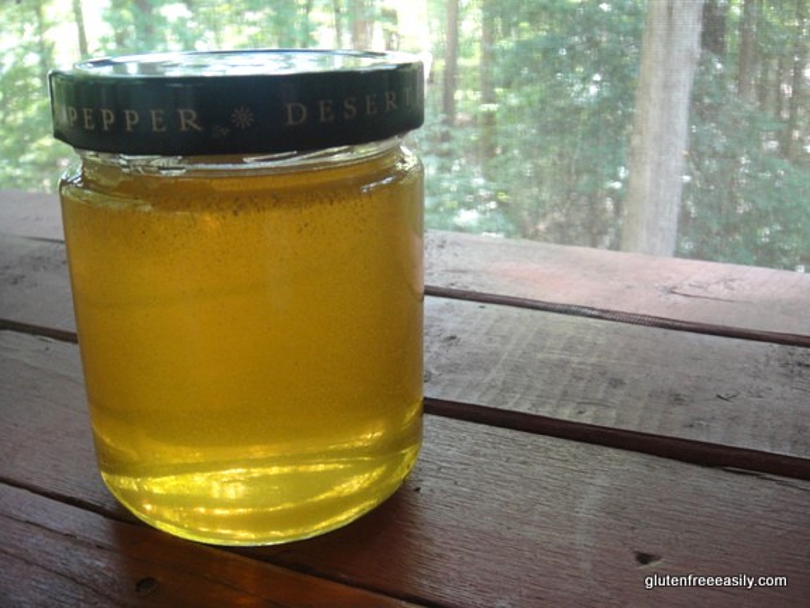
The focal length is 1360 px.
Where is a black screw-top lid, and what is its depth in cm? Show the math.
Pixel: (237, 100)
Endpoints: (51, 109), (423, 95)
Apparent size = √((423 - 51)² + (109 - 95)²) = 372 px
Physical size ≈ 8.2 cm
Distance = focal length × physical size / apparent size = 1360 × 8.2 / 372 = 30.0 cm
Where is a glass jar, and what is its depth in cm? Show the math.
Pixel: (248, 283)
Endpoints: (231, 55), (265, 541)
Apparent size = √((265 - 231)² + (541 - 55)²) = 487 px
Physical size ≈ 11.5 cm
Distance = focal length × physical size / apparent size = 1360 × 11.5 / 487 = 32.1 cm
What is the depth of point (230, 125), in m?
0.29
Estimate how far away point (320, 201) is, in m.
0.32
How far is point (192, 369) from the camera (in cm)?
32.0
